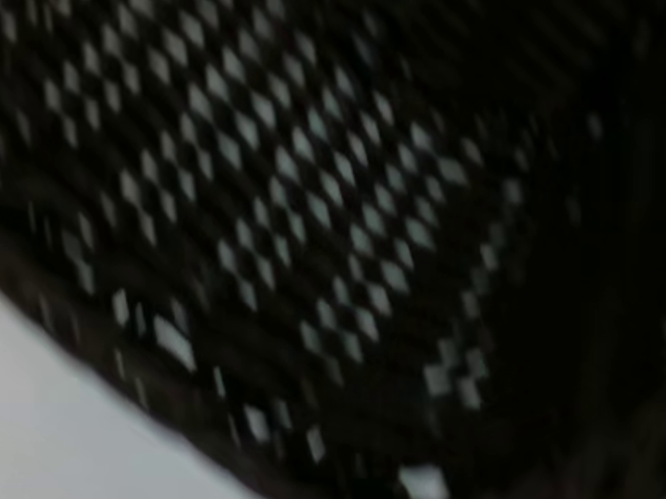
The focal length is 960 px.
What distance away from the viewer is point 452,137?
0.223 meters

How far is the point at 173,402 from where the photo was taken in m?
0.174

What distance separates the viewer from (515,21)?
206 mm

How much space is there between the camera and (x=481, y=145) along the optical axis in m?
0.222

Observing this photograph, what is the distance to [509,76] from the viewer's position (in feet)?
0.697

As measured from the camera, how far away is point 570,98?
0.209 metres

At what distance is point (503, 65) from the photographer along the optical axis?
212mm

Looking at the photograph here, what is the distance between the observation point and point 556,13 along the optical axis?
20.2 cm
